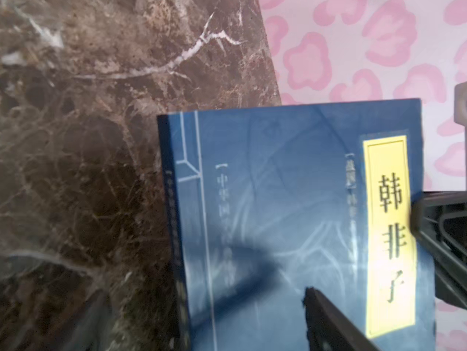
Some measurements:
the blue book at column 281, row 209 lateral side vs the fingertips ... Right.
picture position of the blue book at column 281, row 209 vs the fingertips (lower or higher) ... Higher.
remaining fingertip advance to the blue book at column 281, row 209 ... 18 millimetres.
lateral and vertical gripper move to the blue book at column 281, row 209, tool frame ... 31 millimetres right and 28 millimetres up.
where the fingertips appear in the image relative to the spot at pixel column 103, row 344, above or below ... Above.
